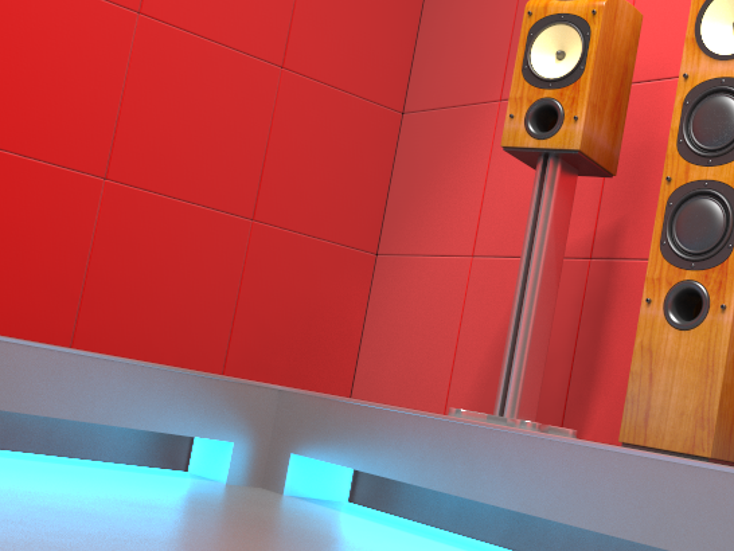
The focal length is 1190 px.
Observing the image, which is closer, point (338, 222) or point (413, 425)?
point (413, 425)

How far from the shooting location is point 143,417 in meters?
2.72

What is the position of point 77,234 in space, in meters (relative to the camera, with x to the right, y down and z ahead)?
(-0.82, -0.12, 3.47)

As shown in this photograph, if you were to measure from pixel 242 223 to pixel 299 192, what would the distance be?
23 centimetres

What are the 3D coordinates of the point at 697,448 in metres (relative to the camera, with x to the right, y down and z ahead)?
(0.62, 0.33, 2.21)

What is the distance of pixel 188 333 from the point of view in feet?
12.1

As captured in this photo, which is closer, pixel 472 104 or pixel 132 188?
pixel 132 188

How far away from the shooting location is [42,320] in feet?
11.2

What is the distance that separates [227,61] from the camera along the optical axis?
374 centimetres

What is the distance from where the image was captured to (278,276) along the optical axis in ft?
12.7

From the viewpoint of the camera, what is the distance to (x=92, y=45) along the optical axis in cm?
348

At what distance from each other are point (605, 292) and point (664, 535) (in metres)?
1.35

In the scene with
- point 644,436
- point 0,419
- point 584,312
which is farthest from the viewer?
point 584,312

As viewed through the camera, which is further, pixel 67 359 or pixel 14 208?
pixel 14 208

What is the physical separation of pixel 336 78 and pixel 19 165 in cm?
111

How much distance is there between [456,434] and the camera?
2.38 m

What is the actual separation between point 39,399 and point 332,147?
5.45 feet

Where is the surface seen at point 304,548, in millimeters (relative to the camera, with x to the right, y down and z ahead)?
(-101, 444, 1931)

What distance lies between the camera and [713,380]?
2218 millimetres

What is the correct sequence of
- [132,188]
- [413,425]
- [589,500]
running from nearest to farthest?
[589,500] → [413,425] → [132,188]

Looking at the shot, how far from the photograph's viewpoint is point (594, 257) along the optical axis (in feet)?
10.7

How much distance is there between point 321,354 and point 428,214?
582 mm

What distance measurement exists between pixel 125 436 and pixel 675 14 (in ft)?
5.98
